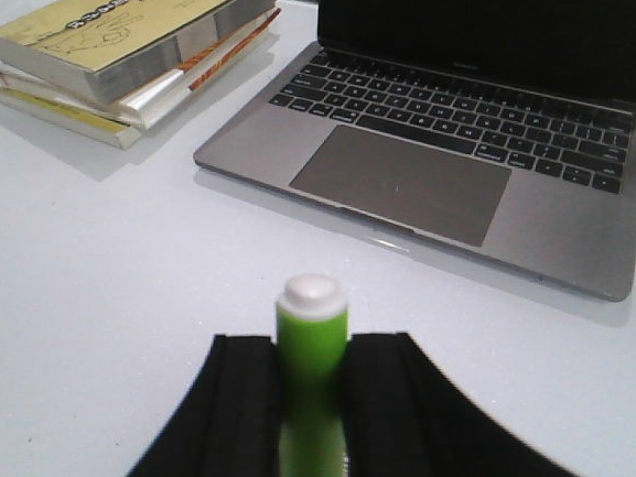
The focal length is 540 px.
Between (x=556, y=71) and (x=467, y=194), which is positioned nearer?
(x=467, y=194)

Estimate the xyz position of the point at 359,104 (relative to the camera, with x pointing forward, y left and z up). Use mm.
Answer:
(453, -35, 112)

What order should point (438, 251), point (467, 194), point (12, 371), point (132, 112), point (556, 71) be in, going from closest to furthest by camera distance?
point (12, 371) → point (438, 251) → point (467, 194) → point (132, 112) → point (556, 71)

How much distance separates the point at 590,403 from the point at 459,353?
0.066 metres

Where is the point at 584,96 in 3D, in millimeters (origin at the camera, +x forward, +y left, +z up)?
(456, -220, 117)

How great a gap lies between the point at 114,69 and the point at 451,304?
0.942 feet

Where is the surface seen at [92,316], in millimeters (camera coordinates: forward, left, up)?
(319, 133, -46)

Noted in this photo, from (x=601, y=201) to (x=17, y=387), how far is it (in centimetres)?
37.3

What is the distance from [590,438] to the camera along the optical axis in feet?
0.879

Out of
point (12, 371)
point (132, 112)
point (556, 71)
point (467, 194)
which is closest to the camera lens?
point (12, 371)

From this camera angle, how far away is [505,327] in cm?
31.1

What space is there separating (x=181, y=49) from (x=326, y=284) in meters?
0.390

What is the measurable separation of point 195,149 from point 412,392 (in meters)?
0.367

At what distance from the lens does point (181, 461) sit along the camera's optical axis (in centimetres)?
7.6

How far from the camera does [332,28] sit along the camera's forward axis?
519mm

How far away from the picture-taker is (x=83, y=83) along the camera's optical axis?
15.82 inches

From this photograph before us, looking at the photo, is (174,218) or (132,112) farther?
(132,112)

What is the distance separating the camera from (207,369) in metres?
0.099

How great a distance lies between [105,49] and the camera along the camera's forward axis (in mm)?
405

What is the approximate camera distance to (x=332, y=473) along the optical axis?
4.71 inches

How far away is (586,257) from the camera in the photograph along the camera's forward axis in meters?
0.336

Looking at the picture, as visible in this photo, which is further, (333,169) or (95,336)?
(333,169)

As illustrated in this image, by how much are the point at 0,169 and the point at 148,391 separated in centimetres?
24.2
